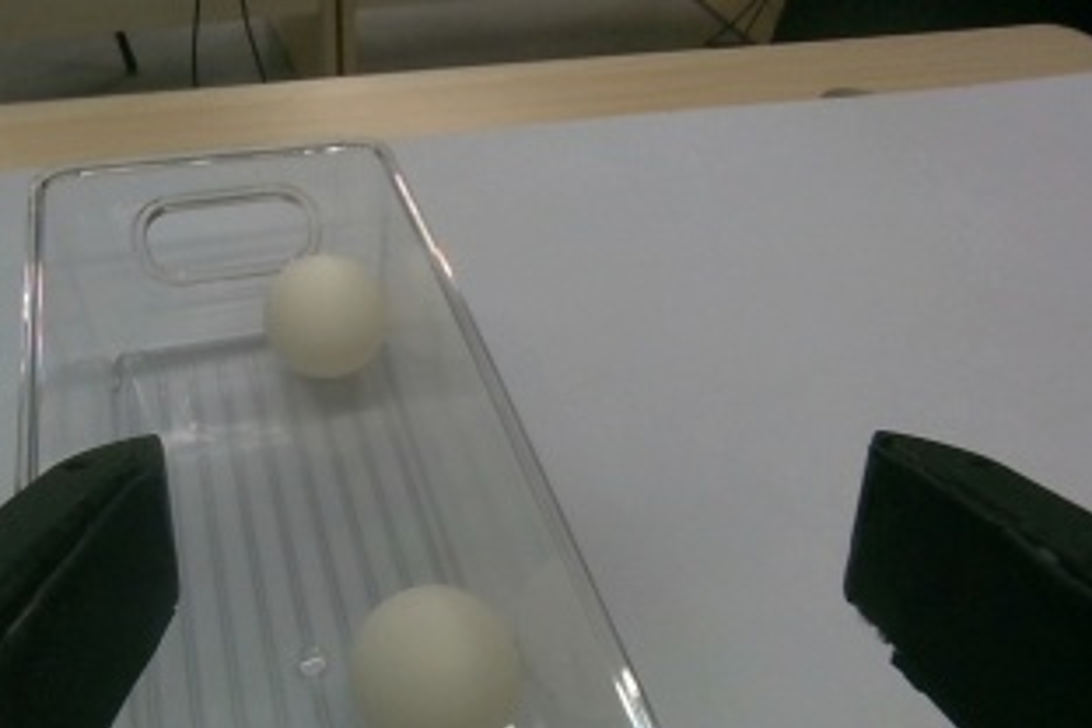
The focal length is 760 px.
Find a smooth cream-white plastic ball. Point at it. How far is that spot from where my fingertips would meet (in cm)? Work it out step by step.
Where the fingertips would meet: pixel (499, 470), depth ≈ 11.4 cm
Smooth cream-white plastic ball: pixel (435, 659), depth ≈ 16.6 cm
Forward = object depth - fingertip depth = 16.6 - 11.4 = 5.2 cm
Right of the fingertips ≈ -0.9 cm
Down from the fingertips ≈ 4.5 cm
Straight-line distance = sqrt(forward^2 + right^2 + down^2) = sqrt(5.2^2 + (-0.9)^2 + 4.5^2) = 6.9 cm
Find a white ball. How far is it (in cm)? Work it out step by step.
Location: (323, 306)
Opposite edges: (264, 316), (383, 316)
Size in the image = 383 - 264 = 119 px
Real size ≈ 3.8 cm
Depth = focal length * real size / size in the image = 760 * 3.8 / 119 = 24.3 cm
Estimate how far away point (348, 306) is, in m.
0.238
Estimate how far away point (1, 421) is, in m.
0.246
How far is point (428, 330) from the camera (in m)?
0.282
